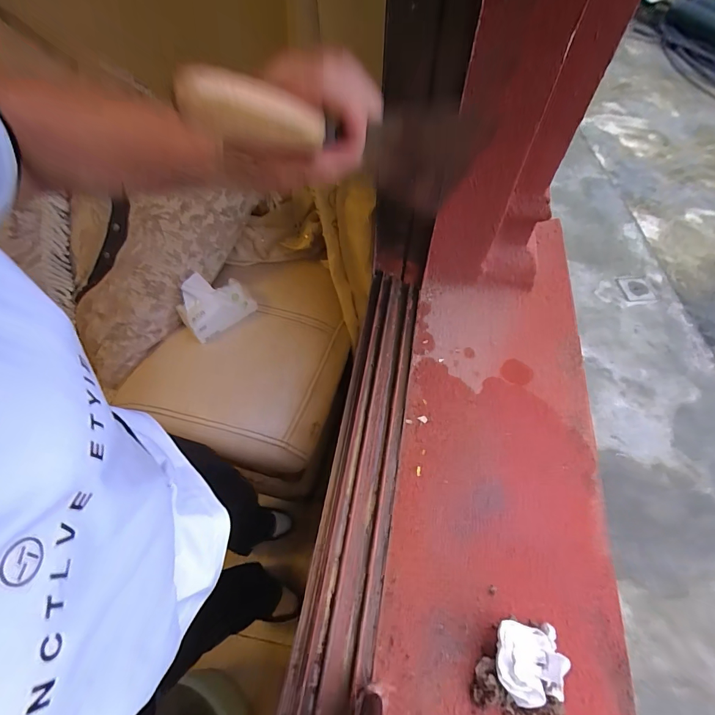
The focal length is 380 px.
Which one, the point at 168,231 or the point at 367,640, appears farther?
the point at 168,231

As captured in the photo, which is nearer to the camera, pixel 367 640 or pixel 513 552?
pixel 367 640

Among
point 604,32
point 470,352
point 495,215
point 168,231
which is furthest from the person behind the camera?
point 168,231

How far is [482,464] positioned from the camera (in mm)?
481

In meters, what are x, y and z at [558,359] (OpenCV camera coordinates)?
(0.297, 0.002, 0.553)

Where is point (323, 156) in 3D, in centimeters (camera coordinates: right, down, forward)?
(-2.1, -12.3, 23.0)

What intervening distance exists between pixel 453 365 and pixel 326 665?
38.3 centimetres

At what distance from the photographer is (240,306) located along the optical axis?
0.872 meters

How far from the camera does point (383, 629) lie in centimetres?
38.5

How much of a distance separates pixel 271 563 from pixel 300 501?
0.179 meters

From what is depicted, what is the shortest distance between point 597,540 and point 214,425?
674 mm

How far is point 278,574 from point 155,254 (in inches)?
35.13

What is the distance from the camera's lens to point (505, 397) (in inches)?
20.79

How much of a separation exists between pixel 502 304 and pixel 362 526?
1.321 feet

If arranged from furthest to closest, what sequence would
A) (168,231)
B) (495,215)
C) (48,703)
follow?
1. (168,231)
2. (495,215)
3. (48,703)

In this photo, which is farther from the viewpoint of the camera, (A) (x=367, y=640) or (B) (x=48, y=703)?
(A) (x=367, y=640)

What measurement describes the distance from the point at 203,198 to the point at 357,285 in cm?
39.7

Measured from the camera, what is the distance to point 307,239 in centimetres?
96.6

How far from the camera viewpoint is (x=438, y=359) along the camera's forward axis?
55.7 centimetres

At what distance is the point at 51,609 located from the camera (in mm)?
163

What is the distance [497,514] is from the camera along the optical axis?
1.485ft

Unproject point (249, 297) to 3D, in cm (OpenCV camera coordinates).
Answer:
(-25.6, -14.3, 88.9)

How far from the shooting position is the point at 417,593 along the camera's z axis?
15.92 inches
